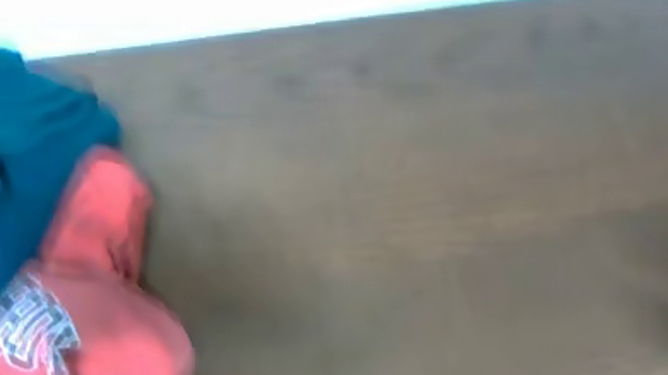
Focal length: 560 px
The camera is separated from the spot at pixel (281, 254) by 50.9 cm.
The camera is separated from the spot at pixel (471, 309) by 49.7 cm.
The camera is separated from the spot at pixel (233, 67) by 64.5 cm.
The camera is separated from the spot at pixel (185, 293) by 47.6 cm.
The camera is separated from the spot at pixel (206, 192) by 54.0 cm.
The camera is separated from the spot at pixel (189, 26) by 64.2 cm.
